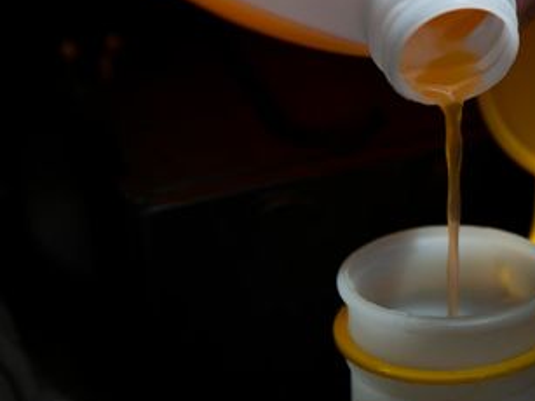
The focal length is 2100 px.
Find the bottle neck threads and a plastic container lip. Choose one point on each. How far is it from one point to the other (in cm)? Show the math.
Bottle neck threads: at (445, 27), depth ≈ 56.1 cm
Plastic container lip: at (446, 321), depth ≈ 54.1 cm
Gap across the image ≈ 7.7 cm
Depth gap = 56.1 − 54.1 = 2.0 cm
Straight-line distance = √(gap across the image² + depth gap²) = √(7.7² + 2.0²) = 8.0 cm
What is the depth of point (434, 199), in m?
0.684
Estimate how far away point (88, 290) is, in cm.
71.9
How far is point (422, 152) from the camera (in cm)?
67.9
